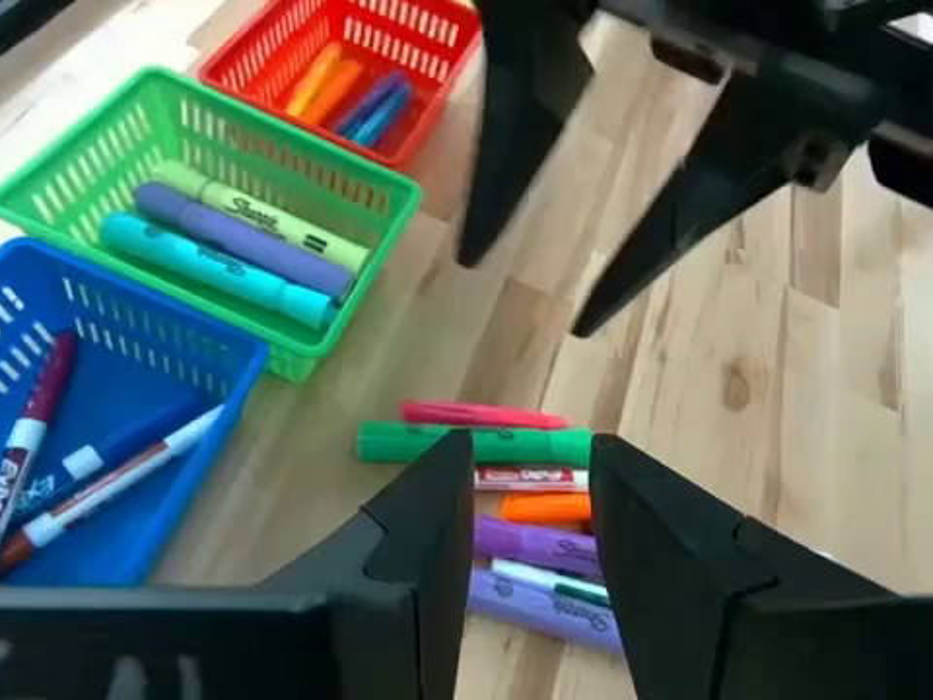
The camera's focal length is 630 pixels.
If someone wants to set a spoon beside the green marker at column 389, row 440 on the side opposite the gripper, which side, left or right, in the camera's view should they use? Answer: left
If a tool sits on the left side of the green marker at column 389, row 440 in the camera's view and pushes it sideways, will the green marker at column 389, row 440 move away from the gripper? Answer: no
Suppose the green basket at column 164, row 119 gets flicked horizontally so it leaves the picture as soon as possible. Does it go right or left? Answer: left
